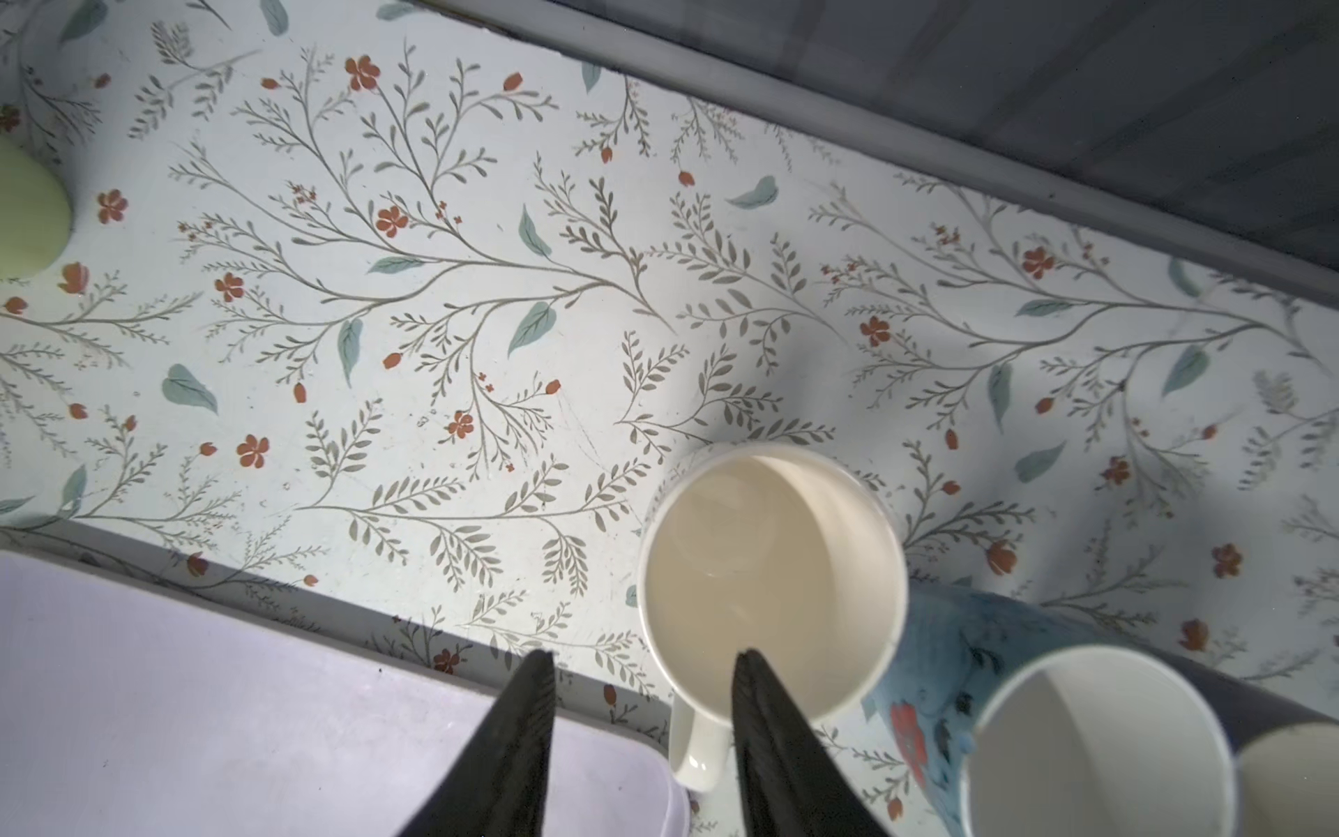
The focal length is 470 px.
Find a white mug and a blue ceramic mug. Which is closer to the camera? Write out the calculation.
White mug: pixel (820, 608), depth ≈ 18.3 cm
Blue ceramic mug: pixel (992, 692), depth ≈ 14.0 cm
Compare the depths: 14.0 < 18.3
Closer: blue ceramic mug
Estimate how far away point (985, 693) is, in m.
0.141
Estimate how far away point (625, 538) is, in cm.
24.2
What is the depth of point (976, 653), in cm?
15.3
